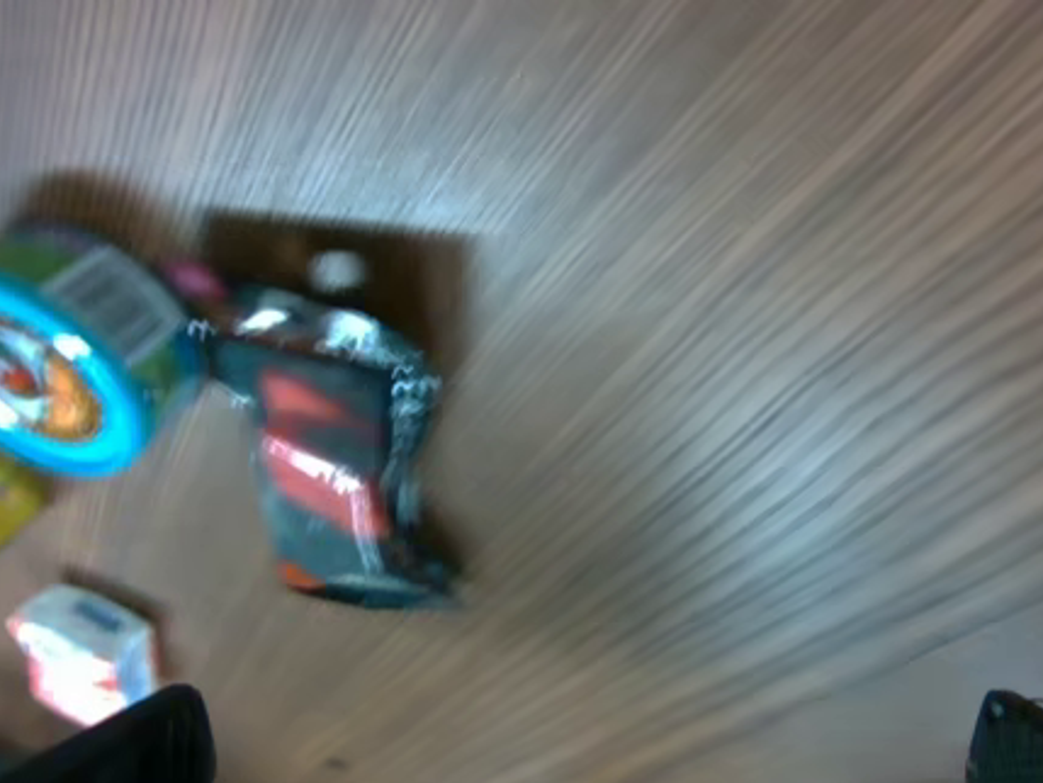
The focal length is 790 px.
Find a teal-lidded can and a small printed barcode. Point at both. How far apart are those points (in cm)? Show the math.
Teal-lidded can: at (49, 348), depth ≈ 21.4 cm
Small printed barcode: at (103, 290), depth ≈ 21.8 cm
Offset in the image plane ≈ 2.1 cm
Depth offset = 21.8 - 21.4 = 0.4 cm
Distance = √(offset in the image plane² + depth offset²) = √(2.1² + 0.4²) = 2.1 cm
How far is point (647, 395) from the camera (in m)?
0.221
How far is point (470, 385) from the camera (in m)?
0.234
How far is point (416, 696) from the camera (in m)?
0.362
